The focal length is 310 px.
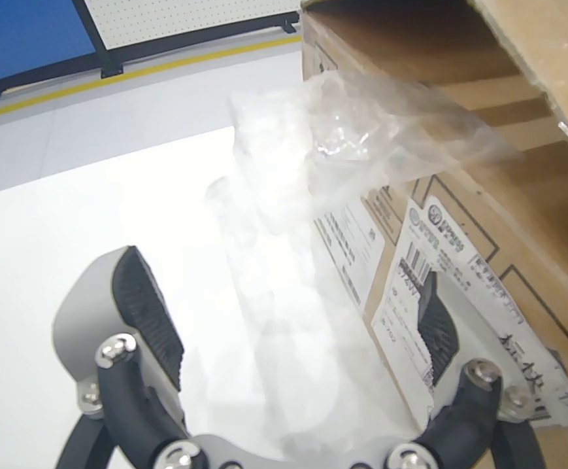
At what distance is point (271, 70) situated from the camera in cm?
192.2

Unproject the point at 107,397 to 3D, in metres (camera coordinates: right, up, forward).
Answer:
(-0.042, -0.039, 0.071)

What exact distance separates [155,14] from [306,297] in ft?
7.604

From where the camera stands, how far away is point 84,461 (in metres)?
0.071

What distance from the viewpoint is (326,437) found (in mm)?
182

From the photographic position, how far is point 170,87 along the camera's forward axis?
1870 mm

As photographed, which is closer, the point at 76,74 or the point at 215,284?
the point at 215,284

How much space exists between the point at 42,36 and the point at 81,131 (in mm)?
685

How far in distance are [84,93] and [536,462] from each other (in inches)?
94.70

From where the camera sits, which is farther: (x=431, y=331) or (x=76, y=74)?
(x=76, y=74)

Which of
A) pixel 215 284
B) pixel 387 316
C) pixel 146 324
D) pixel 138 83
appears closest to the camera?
pixel 146 324

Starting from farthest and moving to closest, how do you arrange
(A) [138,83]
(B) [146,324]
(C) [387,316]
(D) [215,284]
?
(A) [138,83]
(D) [215,284]
(C) [387,316]
(B) [146,324]

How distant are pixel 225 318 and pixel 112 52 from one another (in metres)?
2.363

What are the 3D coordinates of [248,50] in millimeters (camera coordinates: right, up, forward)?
(-232, 1203, 2112)

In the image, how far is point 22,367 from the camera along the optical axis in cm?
22.4

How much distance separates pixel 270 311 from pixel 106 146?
1633mm

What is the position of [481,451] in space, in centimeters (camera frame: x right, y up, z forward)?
(4.4, -4.8, 6.2)

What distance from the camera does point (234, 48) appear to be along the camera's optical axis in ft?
7.046

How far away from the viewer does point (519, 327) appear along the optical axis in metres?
0.082

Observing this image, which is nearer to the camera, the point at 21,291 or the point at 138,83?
the point at 21,291

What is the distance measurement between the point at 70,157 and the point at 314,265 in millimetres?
1671

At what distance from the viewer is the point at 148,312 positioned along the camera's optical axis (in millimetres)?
101

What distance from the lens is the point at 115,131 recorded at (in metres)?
1.628
